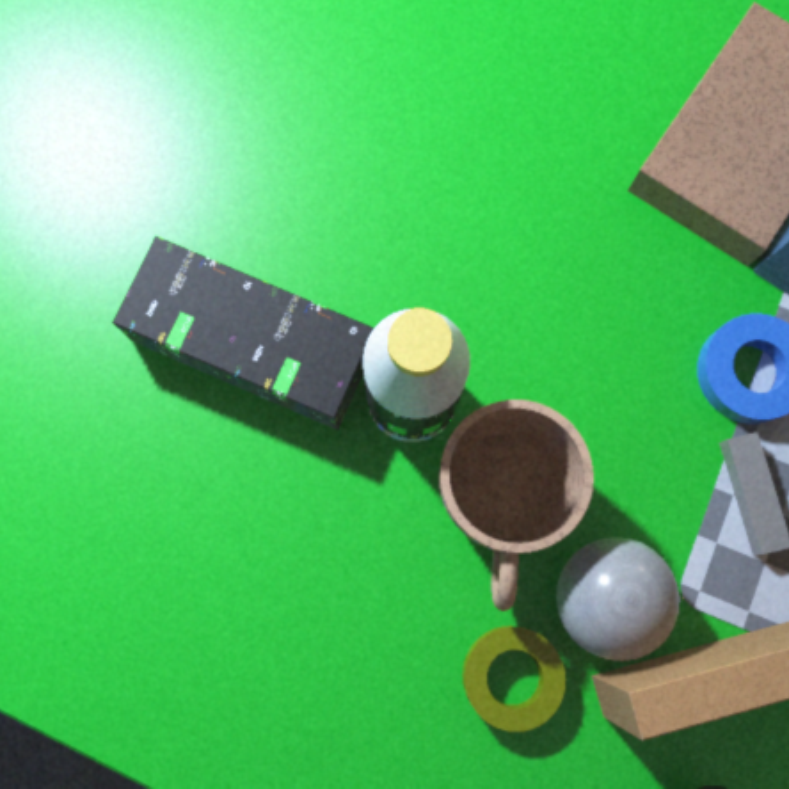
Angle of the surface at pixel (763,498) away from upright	90 degrees
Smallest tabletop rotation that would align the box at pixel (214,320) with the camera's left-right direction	23 degrees
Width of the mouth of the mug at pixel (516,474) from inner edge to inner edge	3 inches
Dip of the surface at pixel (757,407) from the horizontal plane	1 degree
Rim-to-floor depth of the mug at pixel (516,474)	3 inches
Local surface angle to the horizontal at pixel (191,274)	0 degrees
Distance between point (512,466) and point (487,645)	4 inches
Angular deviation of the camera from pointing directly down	10 degrees
